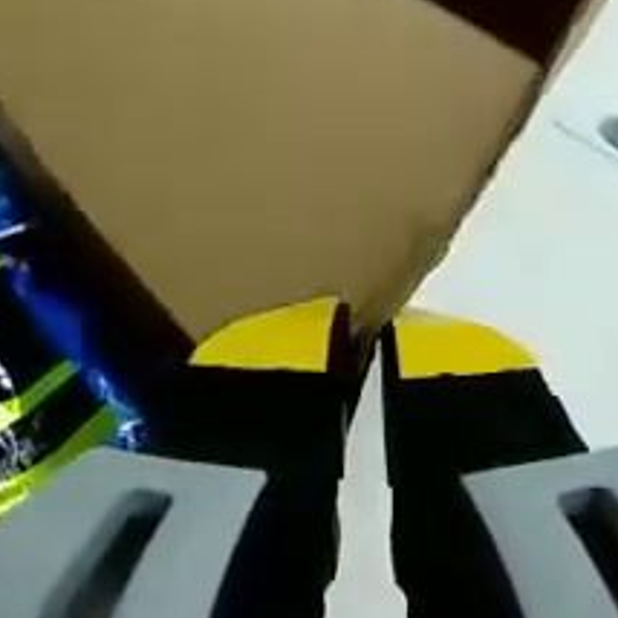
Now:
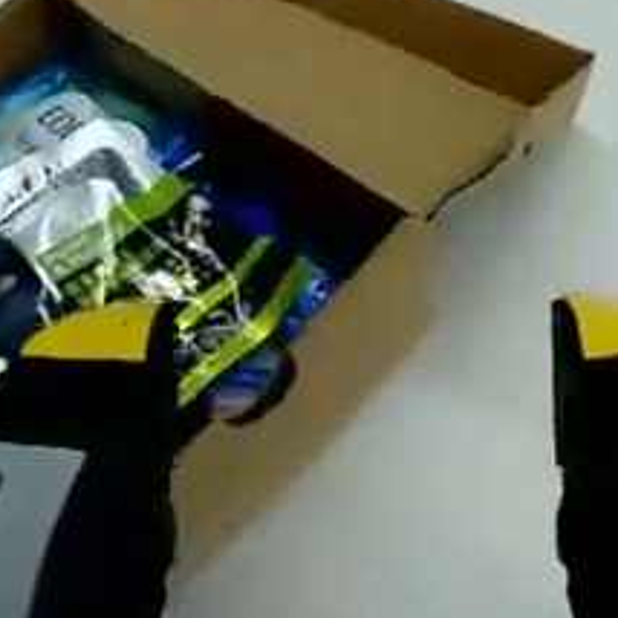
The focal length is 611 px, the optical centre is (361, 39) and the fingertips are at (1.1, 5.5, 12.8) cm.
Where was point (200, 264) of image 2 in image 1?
out of view
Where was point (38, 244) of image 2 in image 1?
out of view
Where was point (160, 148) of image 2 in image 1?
out of view
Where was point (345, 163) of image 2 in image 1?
[160, 291]
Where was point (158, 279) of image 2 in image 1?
out of view
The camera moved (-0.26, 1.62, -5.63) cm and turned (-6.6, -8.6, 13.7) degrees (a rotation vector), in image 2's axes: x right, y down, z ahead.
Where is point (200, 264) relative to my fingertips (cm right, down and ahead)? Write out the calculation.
Same point in image 1: out of view, so can't triangulate
Depth by eye ≈ 21.6 cm
Right of the camera ≈ -6.1 cm
Down from the camera ≈ 8.6 cm
Offset = (right, down, depth) − fingertips = (-6.1, 8.6, 21.6) − (1.1, 5.5, 12.8) = (-7.2, 3.1, 8.8) cm
Between the fingers? no
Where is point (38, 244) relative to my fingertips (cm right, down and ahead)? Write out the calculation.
Same point in image 1: out of view, so can't triangulate
Depth by eye ≈ 22.1 cm
Right of the camera ≈ -13.6 cm
Down from the camera ≈ 8.6 cm
Offset = (right, down, depth) − fingertips = (-13.6, 8.6, 22.1) − (1.1, 5.5, 12.8) = (-14.7, 3.1, 9.3) cm
Between the fingers? no
